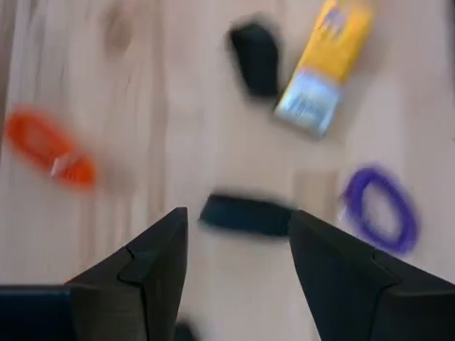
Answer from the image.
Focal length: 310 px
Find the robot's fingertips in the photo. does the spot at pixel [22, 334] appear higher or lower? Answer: Lower.
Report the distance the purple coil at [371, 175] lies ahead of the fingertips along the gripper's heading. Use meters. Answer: 0.092 m.
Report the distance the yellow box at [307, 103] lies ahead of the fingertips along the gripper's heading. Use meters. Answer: 0.101 m.
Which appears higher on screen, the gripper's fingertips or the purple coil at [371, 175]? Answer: The purple coil at [371, 175].
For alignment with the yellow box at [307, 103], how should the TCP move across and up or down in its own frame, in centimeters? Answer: 5.1 cm to the right / 3.0 cm up.
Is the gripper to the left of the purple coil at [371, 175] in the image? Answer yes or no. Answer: Yes.
